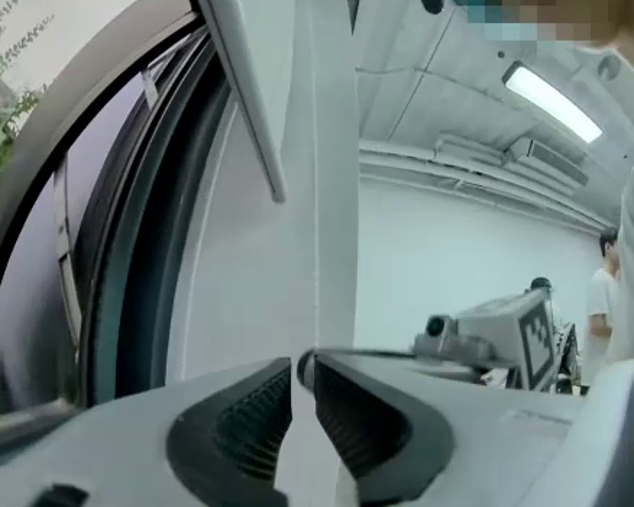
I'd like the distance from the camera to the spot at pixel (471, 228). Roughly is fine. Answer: 2134 mm
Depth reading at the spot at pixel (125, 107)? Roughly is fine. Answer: 268 mm
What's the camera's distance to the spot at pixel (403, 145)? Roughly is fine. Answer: 1699 mm
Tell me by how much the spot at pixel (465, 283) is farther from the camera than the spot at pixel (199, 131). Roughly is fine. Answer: 1708 mm
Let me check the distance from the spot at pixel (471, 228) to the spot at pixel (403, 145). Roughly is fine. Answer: 1209 mm
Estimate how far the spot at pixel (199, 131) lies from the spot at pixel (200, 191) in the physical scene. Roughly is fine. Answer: 91 mm
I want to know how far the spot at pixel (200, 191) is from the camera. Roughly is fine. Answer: 280 mm
